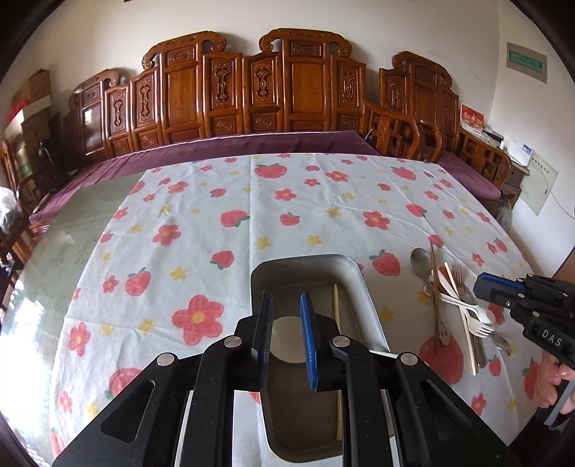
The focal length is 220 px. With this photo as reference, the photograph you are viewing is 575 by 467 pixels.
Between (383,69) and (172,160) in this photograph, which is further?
(383,69)

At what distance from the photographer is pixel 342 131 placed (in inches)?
43.89

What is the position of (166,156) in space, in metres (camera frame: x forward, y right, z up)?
(0.895, -0.582, 0.426)

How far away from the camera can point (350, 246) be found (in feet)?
1.12

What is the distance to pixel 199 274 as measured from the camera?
0.30 m

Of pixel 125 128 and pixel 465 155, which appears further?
pixel 465 155

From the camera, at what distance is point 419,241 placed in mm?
353

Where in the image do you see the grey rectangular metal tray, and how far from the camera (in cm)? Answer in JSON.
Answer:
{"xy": [371, 305], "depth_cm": 20.8}

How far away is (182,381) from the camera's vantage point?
0.06m

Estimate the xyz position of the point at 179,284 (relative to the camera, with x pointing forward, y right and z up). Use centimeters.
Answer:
(28.2, -15.2, -5.6)

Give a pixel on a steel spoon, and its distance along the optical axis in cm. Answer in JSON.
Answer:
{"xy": [421, 261], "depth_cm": 31.1}

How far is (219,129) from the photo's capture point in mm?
1069

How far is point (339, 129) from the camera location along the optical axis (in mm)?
1126

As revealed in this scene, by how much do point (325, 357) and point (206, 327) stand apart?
0.21m

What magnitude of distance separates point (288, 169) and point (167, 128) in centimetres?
97.3

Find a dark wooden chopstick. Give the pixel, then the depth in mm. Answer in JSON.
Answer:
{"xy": [436, 287], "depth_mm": 275}

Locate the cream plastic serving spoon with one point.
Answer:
[483, 314]

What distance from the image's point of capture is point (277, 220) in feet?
1.26

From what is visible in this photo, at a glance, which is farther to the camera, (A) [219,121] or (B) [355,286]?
(A) [219,121]

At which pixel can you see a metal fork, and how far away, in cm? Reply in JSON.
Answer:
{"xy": [459, 272], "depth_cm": 30.1}

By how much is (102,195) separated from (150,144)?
77.5 cm

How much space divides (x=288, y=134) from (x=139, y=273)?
39.52 inches
